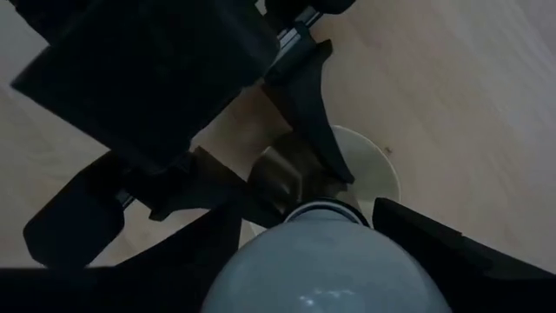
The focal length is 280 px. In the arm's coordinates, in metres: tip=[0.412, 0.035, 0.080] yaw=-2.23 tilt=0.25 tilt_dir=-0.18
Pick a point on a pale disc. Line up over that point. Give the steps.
Pale disc: pixel (373, 169)
Spot straight below the gripper: (308, 205)
Offset right in the picture ≈ 0.042 m
Offset up in the picture ≈ 0.000 m
Picture right, in the arm's axes = (cos(yaw), sin(yaw)) = (cos(-2.23), sin(-2.23)) = (-0.612, -0.790)
Picture up, in the arm's axes = (-sin(yaw), cos(yaw)) = (0.790, -0.612)
Move = offset right * picture right + offset up * picture up = 0.042 * (-0.612, -0.790) + 0.000 * (0.790, -0.612) = (-0.026, -0.033) m
Target = tip + move = (0.412, 0.035) + (-0.026, -0.033) = (0.386, 0.002) m
Length of the move = sqrt((-0.026)^2 + (-0.033)^2) = 0.042 m
Already lined up (within 0.02 m)? 0.042 >= 0.02, so no
